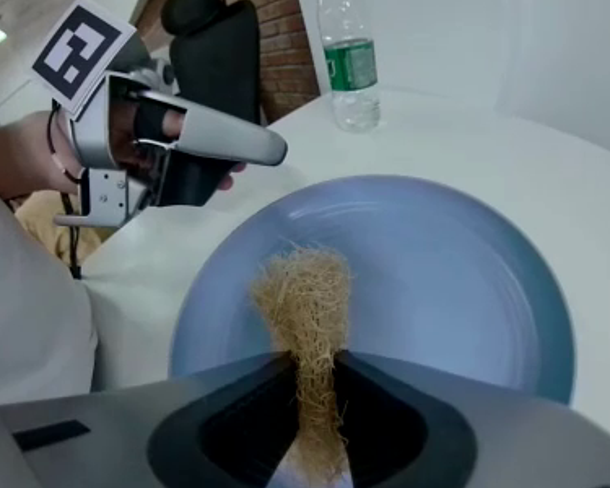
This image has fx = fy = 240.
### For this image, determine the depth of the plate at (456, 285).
approximately 16 cm

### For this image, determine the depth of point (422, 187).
approximately 19 cm

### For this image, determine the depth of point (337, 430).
approximately 10 cm

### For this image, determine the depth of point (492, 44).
approximately 23 cm

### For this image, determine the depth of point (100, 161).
approximately 12 cm

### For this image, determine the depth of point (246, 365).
approximately 9 cm

